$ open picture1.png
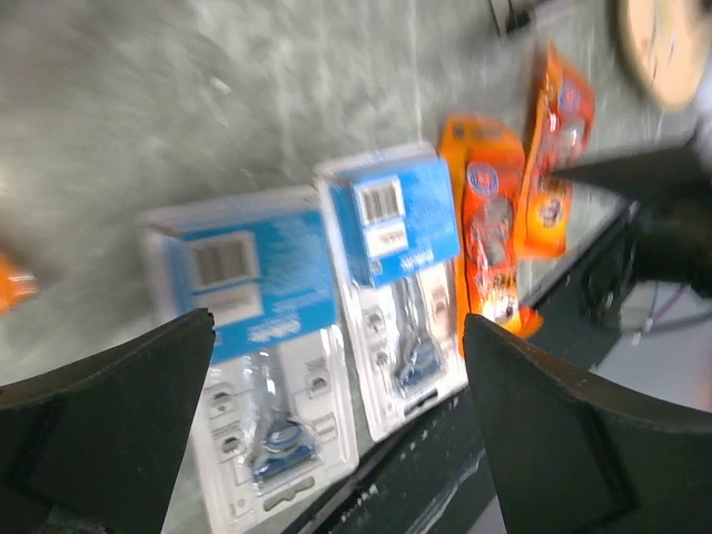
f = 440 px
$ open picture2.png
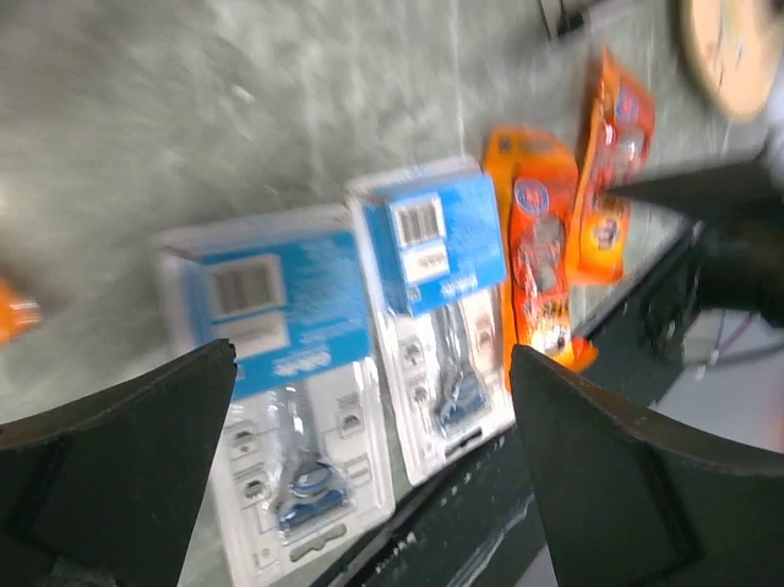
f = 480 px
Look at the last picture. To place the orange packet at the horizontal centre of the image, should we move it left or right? left
